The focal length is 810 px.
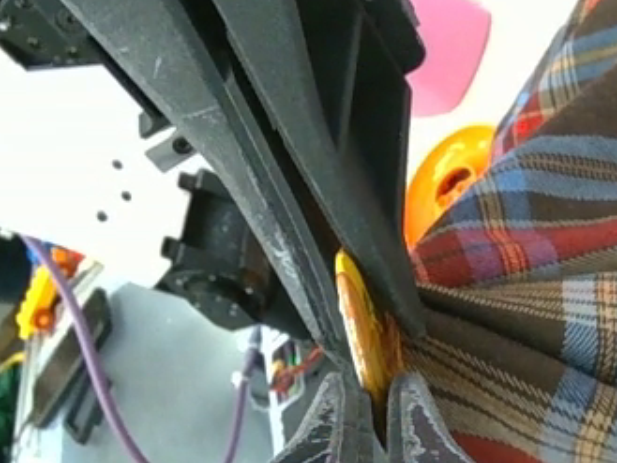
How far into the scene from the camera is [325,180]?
15.3 centimetres

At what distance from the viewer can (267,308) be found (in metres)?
0.551

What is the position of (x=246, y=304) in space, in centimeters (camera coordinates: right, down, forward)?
(-3.8, 4.8, 53.3)

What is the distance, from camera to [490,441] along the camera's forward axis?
0.547ft

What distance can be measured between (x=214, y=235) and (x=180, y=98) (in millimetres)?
361

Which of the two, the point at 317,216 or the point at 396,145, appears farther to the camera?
the point at 396,145

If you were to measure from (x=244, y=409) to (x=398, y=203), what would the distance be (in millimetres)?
499

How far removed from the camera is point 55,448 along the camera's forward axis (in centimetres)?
90.2

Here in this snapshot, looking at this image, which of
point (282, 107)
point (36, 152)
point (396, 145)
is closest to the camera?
point (282, 107)

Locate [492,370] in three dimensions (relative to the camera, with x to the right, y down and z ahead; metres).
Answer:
(0.040, 0.030, 0.170)

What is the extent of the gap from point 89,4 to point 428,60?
1.491ft

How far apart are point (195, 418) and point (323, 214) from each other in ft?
1.899

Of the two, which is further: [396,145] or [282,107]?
[396,145]

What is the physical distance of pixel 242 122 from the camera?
157 mm

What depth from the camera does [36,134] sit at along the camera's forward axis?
1.594 ft

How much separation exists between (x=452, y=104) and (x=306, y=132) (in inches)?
18.38

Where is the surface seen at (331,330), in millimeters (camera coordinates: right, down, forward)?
(5, 20, 159)

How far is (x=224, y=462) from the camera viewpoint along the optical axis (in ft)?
2.115

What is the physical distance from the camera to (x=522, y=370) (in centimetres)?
16.8

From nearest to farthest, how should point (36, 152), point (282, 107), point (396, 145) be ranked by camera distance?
point (282, 107)
point (396, 145)
point (36, 152)

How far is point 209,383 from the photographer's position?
713mm

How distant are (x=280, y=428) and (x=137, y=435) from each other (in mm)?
221
